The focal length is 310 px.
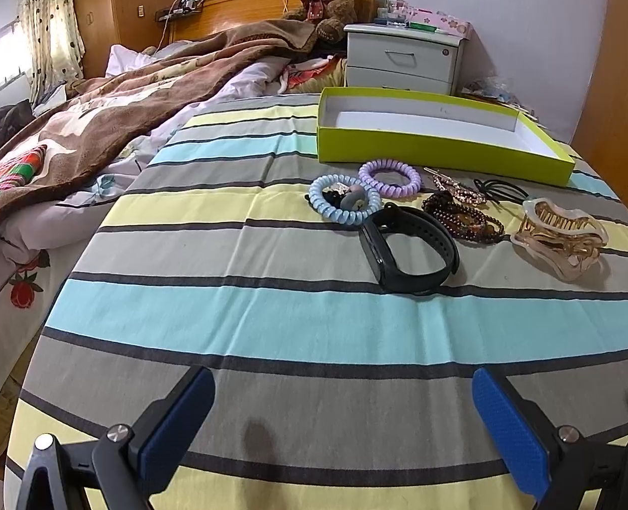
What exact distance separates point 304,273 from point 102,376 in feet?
0.453

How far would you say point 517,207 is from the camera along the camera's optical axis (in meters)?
0.227

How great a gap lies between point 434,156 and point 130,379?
0.287 meters

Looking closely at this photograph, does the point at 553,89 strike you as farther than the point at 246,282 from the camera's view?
Yes

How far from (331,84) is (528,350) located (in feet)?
3.605

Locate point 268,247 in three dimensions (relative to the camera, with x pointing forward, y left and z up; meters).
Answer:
(0.200, 0.030, 0.005)

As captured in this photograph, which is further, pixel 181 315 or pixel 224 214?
pixel 224 214

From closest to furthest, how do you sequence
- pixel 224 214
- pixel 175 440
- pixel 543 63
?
pixel 175 440 → pixel 224 214 → pixel 543 63

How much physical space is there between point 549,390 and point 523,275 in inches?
3.31

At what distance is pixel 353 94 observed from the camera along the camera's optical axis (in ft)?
1.171

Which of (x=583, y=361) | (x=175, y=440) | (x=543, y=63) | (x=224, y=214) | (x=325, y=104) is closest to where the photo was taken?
(x=175, y=440)

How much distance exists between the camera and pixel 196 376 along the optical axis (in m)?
0.101

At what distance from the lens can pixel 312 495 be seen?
0.321ft

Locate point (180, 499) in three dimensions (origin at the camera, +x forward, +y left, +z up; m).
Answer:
(0.094, 0.062, -0.105)

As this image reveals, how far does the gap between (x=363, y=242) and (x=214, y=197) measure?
0.133 meters

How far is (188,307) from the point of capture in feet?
0.557

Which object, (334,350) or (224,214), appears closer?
(334,350)

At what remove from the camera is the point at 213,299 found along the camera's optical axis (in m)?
0.173

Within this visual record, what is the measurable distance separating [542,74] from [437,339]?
60.40 inches

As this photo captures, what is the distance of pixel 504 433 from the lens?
0.240 ft

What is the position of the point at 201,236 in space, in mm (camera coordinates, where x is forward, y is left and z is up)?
(213, 81, 14)

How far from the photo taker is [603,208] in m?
0.231

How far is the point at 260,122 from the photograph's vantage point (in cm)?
35.7
